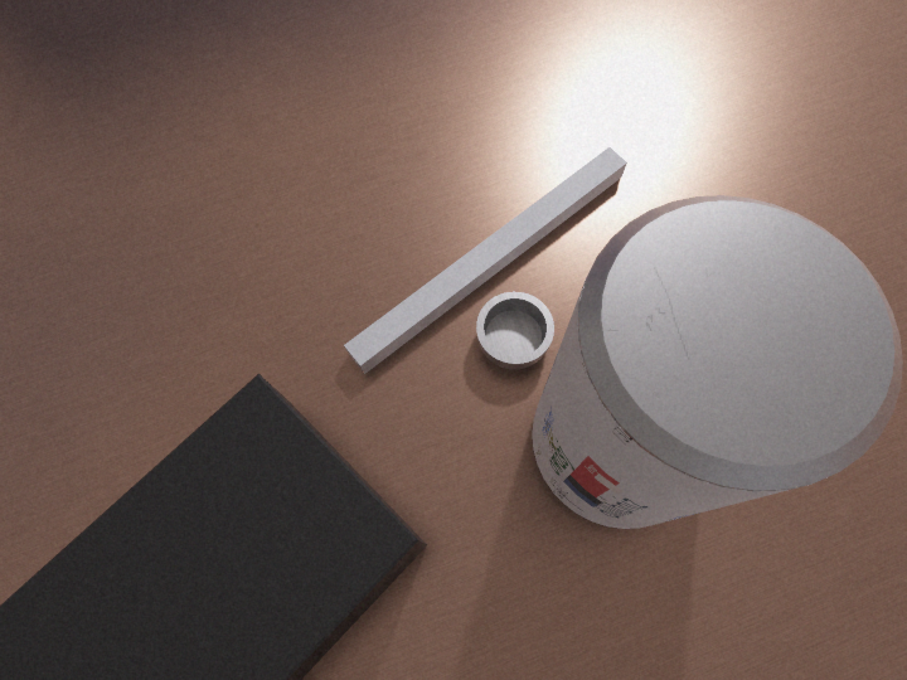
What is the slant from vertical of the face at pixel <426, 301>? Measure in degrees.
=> 90
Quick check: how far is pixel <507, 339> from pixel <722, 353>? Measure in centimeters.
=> 13
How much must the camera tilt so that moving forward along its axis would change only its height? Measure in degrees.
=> 21
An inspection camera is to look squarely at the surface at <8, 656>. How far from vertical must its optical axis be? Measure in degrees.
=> 0
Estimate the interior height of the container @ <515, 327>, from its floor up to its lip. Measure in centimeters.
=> 1
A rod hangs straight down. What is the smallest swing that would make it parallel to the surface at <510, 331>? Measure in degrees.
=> 90
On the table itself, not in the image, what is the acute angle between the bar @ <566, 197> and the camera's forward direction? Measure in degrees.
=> 56
